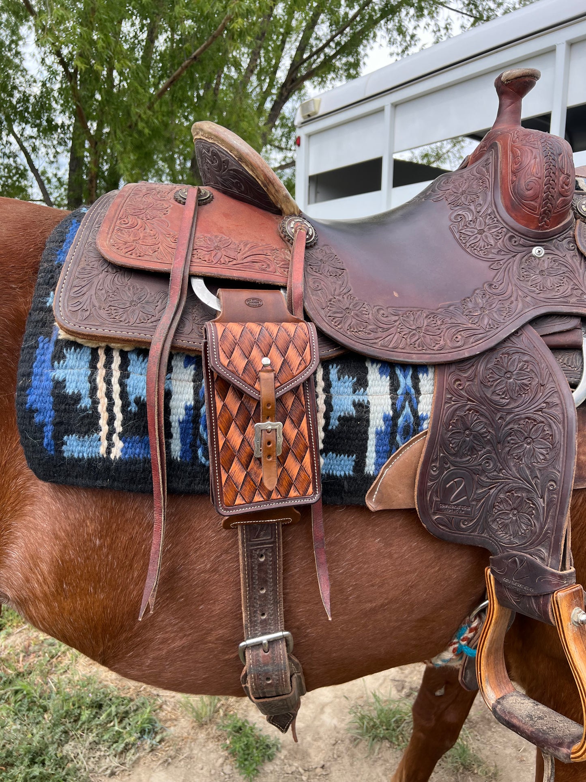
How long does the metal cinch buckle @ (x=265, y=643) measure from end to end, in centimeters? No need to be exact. 7 centimeters
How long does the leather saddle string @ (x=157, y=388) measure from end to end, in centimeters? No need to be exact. 52 centimeters
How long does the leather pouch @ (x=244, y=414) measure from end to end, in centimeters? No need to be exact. 23 centimeters
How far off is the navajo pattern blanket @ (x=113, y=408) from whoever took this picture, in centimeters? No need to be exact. 84 centimeters
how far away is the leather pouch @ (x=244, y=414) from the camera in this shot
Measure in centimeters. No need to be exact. 82 centimeters
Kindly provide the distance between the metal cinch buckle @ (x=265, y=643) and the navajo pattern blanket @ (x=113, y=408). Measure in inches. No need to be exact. 14 inches
